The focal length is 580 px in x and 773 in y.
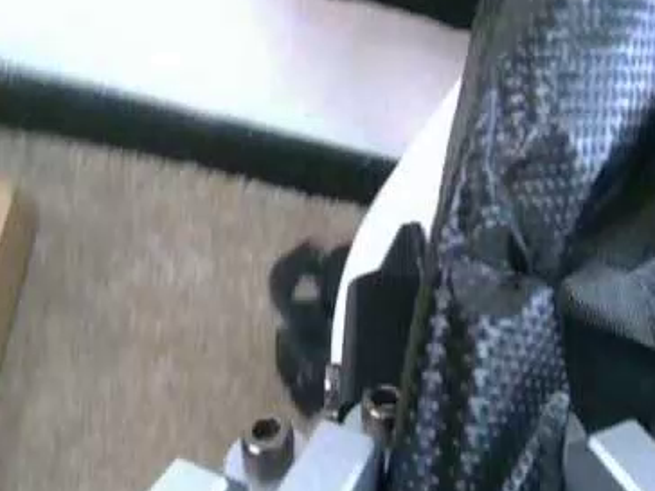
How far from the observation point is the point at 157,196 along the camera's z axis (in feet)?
1.718

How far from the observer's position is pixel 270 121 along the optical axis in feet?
1.659

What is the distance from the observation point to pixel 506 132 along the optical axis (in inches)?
3.25

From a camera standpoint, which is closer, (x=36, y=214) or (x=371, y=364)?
(x=371, y=364)

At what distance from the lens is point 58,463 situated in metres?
0.421

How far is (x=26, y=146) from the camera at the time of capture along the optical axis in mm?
515

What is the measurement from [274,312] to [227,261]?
53 millimetres

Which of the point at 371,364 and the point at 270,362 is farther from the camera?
the point at 270,362

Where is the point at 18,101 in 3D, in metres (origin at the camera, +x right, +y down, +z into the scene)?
(-0.249, -0.087, 0.496)

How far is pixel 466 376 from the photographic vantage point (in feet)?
0.251

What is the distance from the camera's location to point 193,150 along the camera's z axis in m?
0.529

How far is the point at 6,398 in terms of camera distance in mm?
430

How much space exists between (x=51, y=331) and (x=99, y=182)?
10.8cm

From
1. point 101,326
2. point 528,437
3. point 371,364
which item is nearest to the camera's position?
point 528,437

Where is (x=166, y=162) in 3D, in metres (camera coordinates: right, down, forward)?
(-0.143, -0.055, 0.538)

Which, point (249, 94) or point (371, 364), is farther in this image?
point (249, 94)

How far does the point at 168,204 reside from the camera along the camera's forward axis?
52.4 centimetres

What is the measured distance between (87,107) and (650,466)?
50.0 centimetres

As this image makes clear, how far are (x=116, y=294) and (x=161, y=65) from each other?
0.461 ft

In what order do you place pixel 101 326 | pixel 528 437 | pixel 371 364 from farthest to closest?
pixel 101 326
pixel 371 364
pixel 528 437

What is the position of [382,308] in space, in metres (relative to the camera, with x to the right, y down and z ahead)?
(0.011, 0.009, 0.114)

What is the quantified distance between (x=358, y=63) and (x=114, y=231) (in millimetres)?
229

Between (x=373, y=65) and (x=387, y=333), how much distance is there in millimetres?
371
